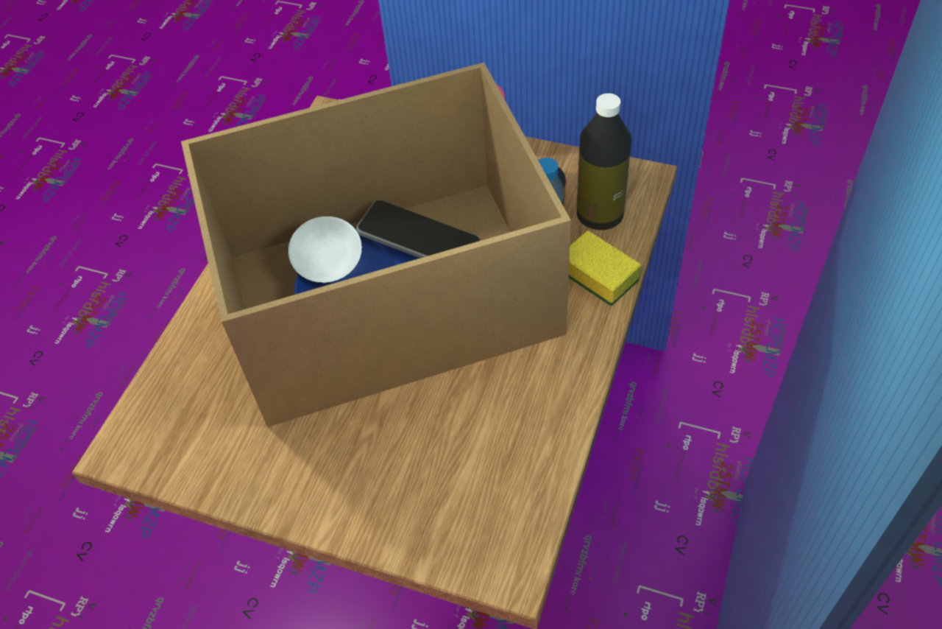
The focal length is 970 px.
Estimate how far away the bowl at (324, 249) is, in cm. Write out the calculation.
Physical size ≈ 9.6 cm
Edge pixels: (288, 249), (360, 249)
Size in pixels = 360 - 288 = 72 px
Distance from the camera = focal length * physical size / size in pixels = 970 * 9.6 / 72 = 129.3 cm
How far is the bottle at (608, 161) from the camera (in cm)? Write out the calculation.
Physical size ≈ 6.6 cm
Edge pixels: (579, 159), (629, 163)
Size in pixels = sqrt((629 - 579)^2 + (163 - 159)^2) = 50 px
Distance from the camera = focal length * physical size / size in pixels = 970 * 6.6 / 50 = 128.0 cm
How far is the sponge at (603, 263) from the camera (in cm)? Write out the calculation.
Physical size ≈ 6.9 cm
Edge pixels: (586, 289), (614, 247)
Size in pixels = sqrt((614 - 586)^2 + (289 - 247)^2) = 50 px
Distance from the camera = focal length * physical size / size in pixels = 970 * 6.9 / 50 = 133.9 cm
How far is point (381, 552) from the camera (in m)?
1.10
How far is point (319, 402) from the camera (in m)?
1.21
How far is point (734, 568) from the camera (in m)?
1.80
